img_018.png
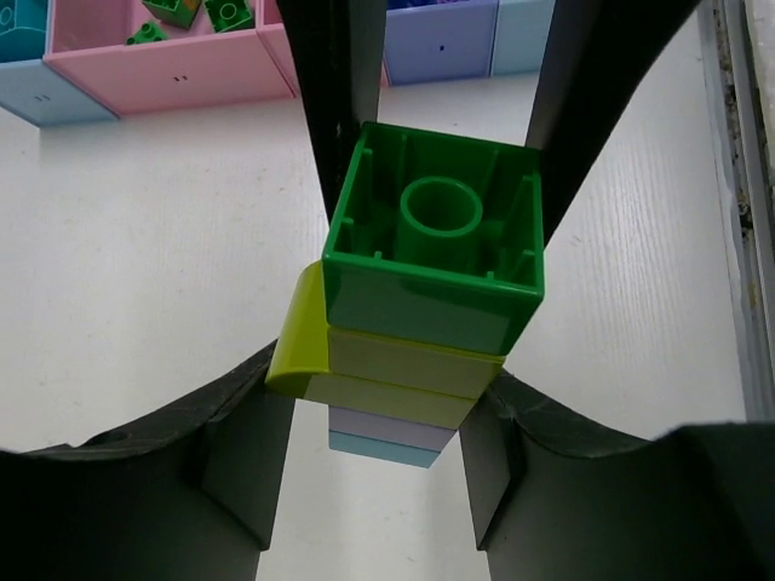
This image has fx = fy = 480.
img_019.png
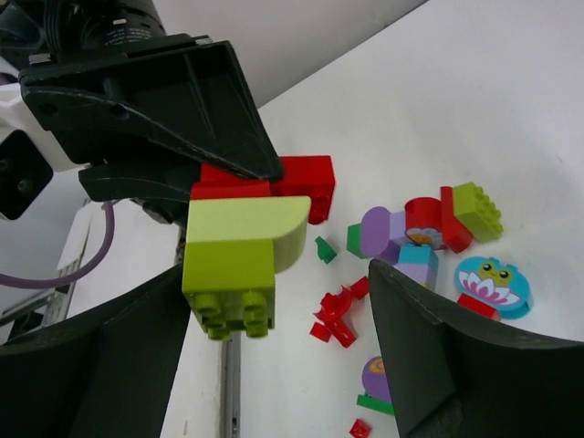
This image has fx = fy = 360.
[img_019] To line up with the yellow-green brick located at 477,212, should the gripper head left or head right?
right
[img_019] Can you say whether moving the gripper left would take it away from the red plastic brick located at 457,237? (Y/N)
Y
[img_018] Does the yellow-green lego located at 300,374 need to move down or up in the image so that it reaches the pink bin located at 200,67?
up
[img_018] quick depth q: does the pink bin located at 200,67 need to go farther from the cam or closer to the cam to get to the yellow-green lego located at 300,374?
closer
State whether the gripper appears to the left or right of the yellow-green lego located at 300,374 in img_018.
right
